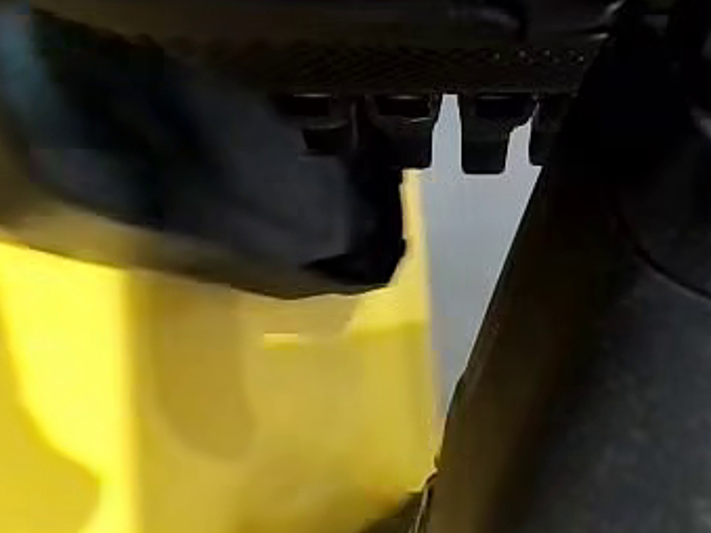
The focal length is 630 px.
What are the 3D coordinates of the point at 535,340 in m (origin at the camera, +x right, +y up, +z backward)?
(0.019, -0.008, -0.067)

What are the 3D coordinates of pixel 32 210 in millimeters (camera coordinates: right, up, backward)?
(-71, 13, -155)

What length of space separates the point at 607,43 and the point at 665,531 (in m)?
0.050

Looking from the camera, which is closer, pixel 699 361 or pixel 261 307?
pixel 699 361

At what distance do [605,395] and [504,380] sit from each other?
0.013 metres

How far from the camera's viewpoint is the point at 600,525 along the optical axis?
6.6 cm

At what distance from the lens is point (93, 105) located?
5.85 inches

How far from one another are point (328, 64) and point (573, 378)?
47mm

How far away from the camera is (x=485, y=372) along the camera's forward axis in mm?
76

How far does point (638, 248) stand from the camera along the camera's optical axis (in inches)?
2.24

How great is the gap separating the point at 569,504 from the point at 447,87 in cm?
5.2

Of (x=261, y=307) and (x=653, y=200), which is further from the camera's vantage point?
(x=261, y=307)

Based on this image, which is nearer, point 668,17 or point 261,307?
point 668,17

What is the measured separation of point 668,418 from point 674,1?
0.131 feet

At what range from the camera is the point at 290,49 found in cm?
7.3

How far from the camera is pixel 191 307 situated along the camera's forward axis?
0.238m

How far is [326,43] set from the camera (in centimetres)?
7.0

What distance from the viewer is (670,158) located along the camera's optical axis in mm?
54

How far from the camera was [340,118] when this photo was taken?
121 mm

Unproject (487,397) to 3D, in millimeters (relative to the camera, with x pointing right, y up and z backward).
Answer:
(15, -15, -74)
